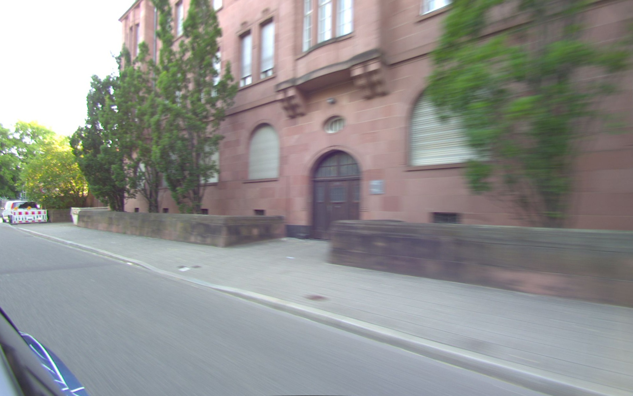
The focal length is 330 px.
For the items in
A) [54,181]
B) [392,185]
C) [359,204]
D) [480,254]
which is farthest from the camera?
[54,181]

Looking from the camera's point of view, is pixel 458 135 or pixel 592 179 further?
pixel 458 135

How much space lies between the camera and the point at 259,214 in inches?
585

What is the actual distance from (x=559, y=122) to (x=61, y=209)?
124 ft

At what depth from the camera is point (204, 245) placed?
11.6 m

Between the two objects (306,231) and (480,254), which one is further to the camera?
(306,231)

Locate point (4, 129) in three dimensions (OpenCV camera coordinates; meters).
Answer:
(-57.73, -12.31, 61.87)

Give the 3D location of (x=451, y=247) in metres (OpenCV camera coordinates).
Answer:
(2.56, 0.90, 6.02)

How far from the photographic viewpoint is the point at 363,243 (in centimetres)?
726

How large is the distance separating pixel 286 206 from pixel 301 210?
2.37 ft

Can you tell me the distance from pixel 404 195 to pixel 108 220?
16.5 m

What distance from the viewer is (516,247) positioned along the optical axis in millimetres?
5392

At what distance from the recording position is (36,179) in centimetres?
2813

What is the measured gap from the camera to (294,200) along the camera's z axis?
1294cm

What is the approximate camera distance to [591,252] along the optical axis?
4.74 metres

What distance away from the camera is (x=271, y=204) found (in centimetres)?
1378

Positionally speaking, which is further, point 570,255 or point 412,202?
point 412,202

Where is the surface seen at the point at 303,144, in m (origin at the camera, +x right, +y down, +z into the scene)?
(-0.32, -1.98, 12.73)

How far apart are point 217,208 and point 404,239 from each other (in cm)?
1181

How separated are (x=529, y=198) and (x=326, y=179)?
22.9 feet

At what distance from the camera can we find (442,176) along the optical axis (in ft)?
29.8

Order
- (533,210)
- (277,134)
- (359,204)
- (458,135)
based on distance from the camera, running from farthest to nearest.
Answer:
(277,134)
(359,204)
(458,135)
(533,210)

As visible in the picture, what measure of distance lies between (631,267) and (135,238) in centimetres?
1603
